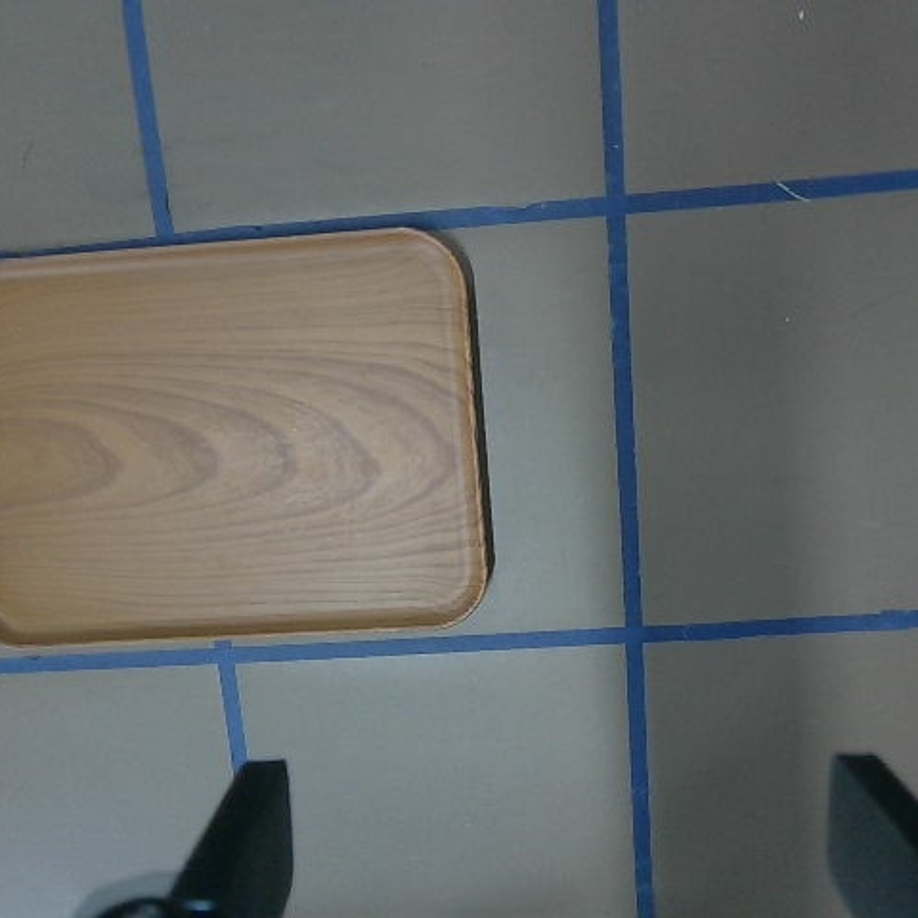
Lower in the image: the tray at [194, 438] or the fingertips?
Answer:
The fingertips.
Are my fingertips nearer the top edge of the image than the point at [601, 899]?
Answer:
Yes.
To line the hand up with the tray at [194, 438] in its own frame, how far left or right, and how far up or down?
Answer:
Left: 181 mm, up: 31 mm.
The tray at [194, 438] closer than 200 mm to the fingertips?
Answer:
No.
